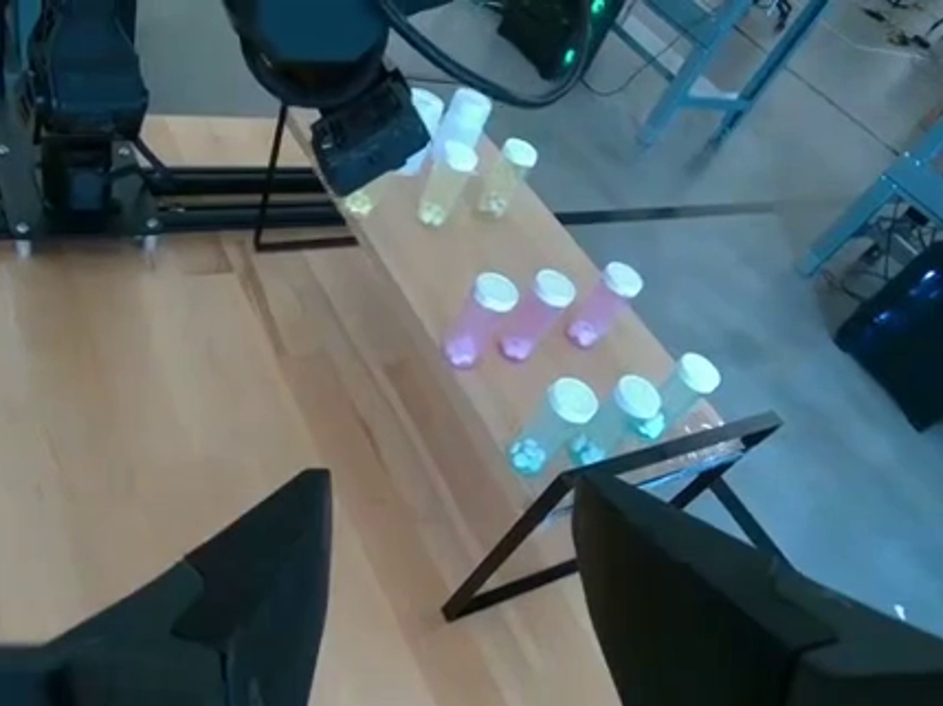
**Question:** From the camera's view, to sweep the pale yellow bottle at column 456, row 166 away from the gripper, do you sweep to the left?
**Answer:** No

**Question:** Is the x-value of the pink bottle at column 623, row 284 larger than that of the pale yellow bottle at column 456, row 166 in the image?
**Answer:** Yes

**Question:** If the screen darkens row by row starting at the top, which of the pale yellow bottle at column 456, row 166 or the pink bottle at column 623, row 284 goes dark first?
**Answer:** The pale yellow bottle

**Question:** If this photo were printed mirror-reversed across a two-page spread, which page would the pink bottle at column 623, row 284 be on, left or right?
**Answer:** Left

